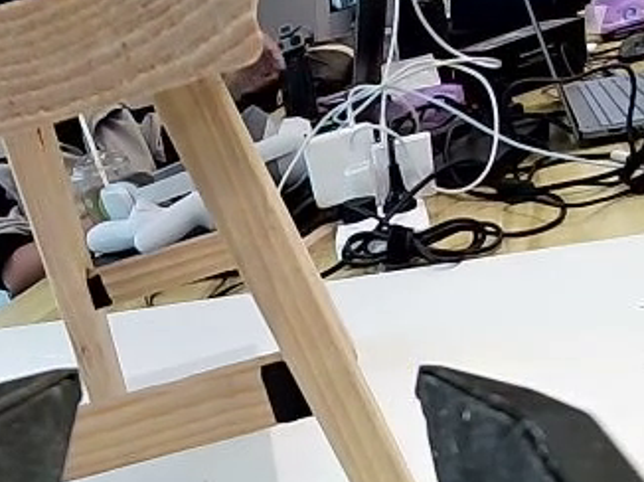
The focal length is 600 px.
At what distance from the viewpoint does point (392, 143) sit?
25.22 inches

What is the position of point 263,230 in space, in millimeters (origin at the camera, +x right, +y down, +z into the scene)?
(-18, -3, 185)

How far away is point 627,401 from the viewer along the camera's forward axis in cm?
31.5

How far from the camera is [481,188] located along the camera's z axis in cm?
70.4

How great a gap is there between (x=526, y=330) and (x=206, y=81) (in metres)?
0.293

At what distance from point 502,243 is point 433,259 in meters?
0.072

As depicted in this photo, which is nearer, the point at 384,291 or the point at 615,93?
the point at 384,291

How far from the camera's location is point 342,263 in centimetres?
58.1

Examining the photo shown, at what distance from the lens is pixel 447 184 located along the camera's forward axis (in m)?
0.711

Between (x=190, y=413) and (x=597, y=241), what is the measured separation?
0.402 m

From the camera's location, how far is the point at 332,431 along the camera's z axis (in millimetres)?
193

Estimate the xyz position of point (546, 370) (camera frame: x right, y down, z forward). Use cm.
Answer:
(12.7, 7.5, 35.3)

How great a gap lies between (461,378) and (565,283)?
1.266ft

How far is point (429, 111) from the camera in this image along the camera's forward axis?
31.79 inches

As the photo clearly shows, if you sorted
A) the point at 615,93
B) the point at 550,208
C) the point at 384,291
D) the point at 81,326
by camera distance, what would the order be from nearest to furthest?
the point at 81,326, the point at 384,291, the point at 550,208, the point at 615,93

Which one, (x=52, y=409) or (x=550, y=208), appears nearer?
(x=52, y=409)

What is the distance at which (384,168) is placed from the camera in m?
0.642

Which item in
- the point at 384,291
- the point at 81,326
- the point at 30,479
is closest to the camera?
the point at 30,479

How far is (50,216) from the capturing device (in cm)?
33.7

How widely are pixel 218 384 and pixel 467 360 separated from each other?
225mm

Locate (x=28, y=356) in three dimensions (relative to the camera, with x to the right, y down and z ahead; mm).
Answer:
(-289, 111, 553)

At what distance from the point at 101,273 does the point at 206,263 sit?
6.3 centimetres

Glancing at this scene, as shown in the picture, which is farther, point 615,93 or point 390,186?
point 615,93
